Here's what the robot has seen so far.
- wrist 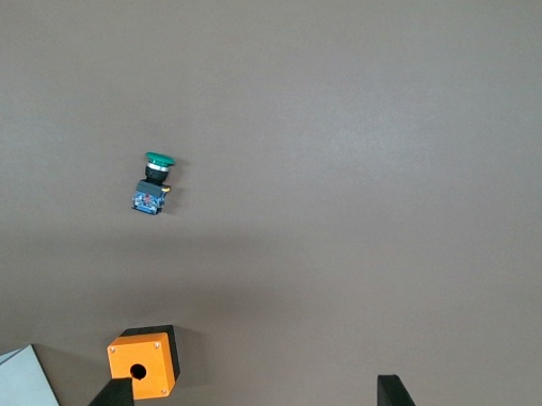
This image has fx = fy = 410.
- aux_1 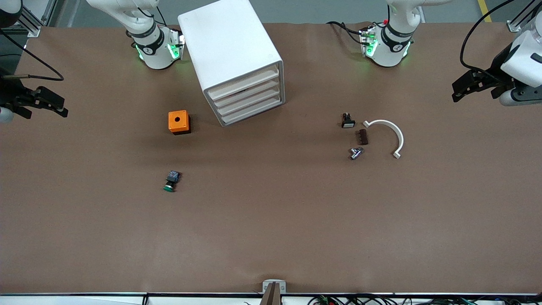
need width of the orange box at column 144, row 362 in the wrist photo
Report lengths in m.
0.085 metres.
